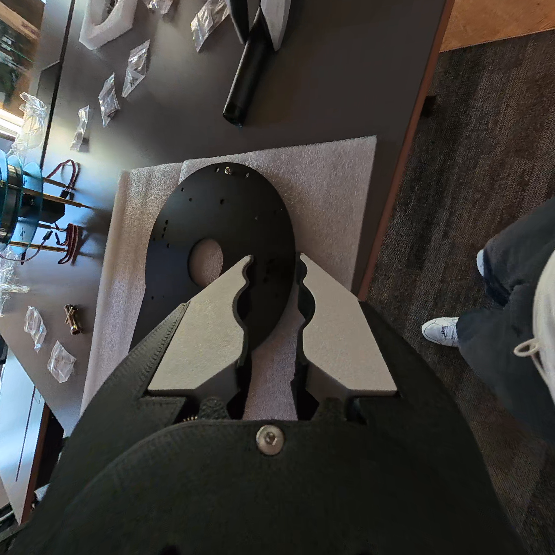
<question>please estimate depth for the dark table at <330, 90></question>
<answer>15.4 cm</answer>
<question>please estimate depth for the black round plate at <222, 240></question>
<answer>17.9 cm</answer>
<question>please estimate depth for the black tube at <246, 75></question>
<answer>17.6 cm</answer>
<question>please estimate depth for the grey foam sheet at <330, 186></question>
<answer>14.7 cm</answer>
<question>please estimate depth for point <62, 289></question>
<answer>33.5 cm</answer>
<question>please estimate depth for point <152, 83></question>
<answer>26.1 cm</answer>
